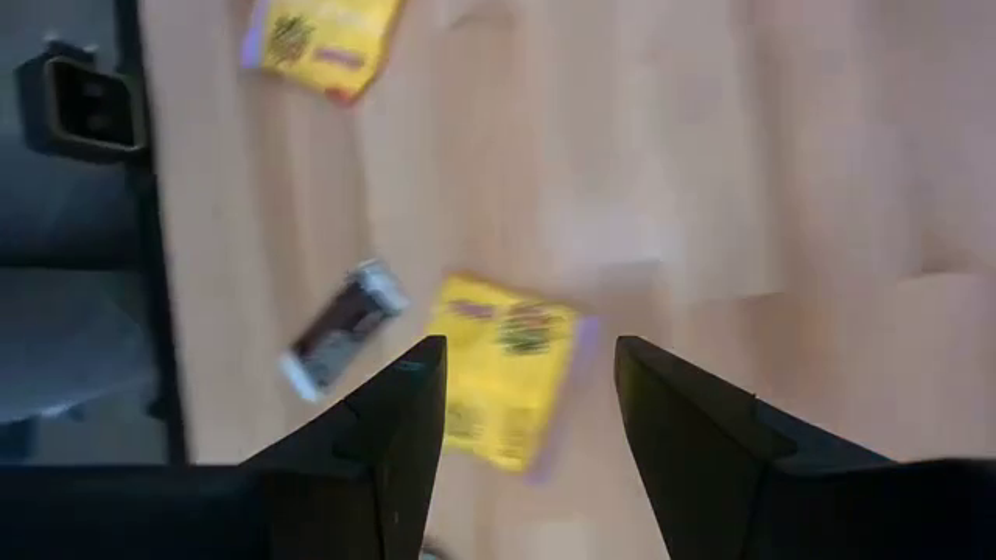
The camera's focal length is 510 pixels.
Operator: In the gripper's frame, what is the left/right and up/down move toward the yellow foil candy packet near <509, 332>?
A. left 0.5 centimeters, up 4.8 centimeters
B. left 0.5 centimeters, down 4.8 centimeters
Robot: B
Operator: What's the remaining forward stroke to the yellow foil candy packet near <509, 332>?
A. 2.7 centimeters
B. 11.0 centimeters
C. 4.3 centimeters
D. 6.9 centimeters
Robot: B
